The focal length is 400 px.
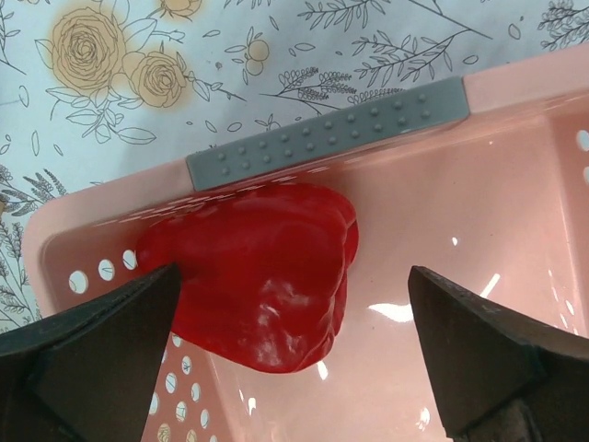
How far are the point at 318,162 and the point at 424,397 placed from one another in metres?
0.146

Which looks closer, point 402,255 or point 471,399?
point 471,399

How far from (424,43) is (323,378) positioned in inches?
6.72

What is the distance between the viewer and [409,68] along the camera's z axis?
0.590 feet

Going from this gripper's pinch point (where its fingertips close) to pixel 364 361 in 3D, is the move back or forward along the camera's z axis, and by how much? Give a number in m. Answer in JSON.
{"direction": "forward", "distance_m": 0.052}

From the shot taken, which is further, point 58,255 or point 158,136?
point 158,136

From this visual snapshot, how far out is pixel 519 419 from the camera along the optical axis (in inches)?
3.00

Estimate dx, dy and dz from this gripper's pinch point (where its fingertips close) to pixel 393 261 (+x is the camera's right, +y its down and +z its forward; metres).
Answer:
(0.049, -0.001, 0.042)

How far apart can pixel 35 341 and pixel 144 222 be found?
0.289ft

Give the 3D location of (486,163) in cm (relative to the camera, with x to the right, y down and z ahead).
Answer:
(8.7, -2.6, 17.9)

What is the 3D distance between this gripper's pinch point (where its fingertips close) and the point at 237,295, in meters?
0.022

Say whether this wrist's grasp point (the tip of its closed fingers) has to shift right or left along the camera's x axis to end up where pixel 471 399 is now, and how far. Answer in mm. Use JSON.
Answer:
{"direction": "right", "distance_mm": 45}

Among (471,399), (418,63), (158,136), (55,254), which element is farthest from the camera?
(158,136)

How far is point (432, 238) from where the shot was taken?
18.7cm

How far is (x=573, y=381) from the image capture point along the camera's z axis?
6.1 centimetres

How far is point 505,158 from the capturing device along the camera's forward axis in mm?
177

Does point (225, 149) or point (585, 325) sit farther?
point (585, 325)

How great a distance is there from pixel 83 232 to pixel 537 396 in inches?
5.17

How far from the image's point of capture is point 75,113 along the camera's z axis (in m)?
0.207

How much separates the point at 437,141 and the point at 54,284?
0.528 ft

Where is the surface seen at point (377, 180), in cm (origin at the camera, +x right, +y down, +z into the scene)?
(3.9, -1.9, 18.7)

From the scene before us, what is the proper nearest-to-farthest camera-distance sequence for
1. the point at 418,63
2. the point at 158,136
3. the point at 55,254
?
the point at 55,254 → the point at 418,63 → the point at 158,136

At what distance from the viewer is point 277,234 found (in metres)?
0.134

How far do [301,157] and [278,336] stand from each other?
6.7 centimetres

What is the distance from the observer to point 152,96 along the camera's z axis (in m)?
0.199

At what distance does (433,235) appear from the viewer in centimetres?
18.7

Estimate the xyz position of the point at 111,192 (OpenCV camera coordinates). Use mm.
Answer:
(-55, -8, 119)
